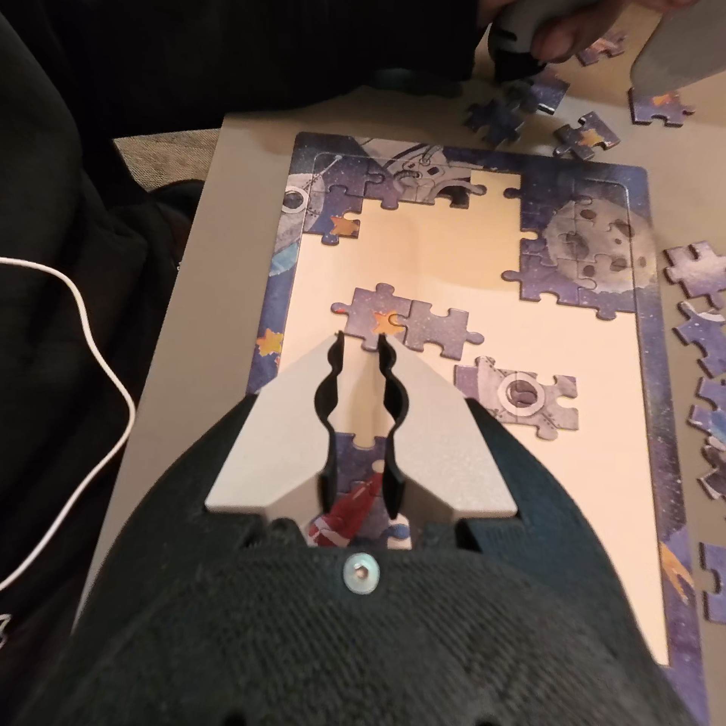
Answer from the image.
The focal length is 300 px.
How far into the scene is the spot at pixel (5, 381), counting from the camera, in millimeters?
~131 millimeters
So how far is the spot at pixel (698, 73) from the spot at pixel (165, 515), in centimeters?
~25.5 centimeters
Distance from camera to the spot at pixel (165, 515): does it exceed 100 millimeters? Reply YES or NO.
NO
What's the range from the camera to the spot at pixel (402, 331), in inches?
~6.4 inches
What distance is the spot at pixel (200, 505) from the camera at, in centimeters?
~6.4 centimeters
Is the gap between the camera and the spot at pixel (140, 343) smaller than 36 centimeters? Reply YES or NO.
YES
